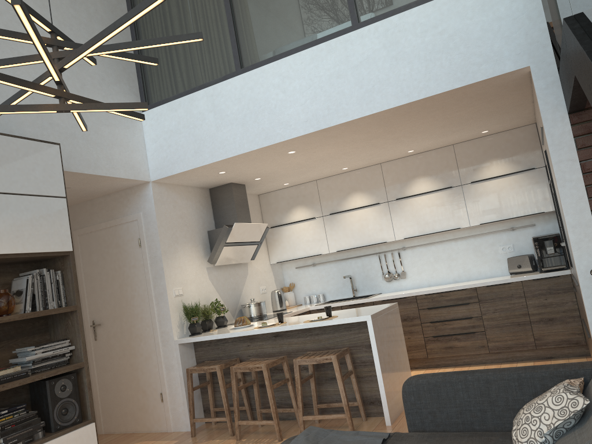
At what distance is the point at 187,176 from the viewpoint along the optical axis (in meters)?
5.06

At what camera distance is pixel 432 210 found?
5.87 meters

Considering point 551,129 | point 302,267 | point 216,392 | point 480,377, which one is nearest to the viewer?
point 480,377

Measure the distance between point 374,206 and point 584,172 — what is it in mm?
2954

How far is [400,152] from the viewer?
572 cm

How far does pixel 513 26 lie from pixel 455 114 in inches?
40.0

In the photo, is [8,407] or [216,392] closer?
[8,407]

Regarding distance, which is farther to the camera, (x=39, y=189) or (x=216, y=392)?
(x=216, y=392)

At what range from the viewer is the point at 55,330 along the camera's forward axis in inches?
145

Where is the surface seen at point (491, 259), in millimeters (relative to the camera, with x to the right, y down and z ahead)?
(2240, 435, 5885)

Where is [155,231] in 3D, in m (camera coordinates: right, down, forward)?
(-1.37, 0.09, 4.99)

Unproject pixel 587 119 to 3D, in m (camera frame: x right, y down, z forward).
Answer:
(1.92, -0.67, 3.39)

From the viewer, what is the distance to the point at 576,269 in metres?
3.45

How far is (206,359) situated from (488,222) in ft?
10.9

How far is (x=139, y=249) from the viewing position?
5080 millimetres

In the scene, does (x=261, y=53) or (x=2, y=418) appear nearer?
(x=2, y=418)

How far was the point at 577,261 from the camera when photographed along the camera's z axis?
11.1 feet

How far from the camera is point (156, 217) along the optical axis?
4.99m

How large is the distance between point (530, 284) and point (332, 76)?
115 inches

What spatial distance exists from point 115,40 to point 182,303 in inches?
104

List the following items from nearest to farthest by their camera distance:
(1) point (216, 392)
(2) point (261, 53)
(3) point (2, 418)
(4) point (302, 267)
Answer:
(3) point (2, 418), (2) point (261, 53), (1) point (216, 392), (4) point (302, 267)

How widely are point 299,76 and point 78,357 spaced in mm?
2774

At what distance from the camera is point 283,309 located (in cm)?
634
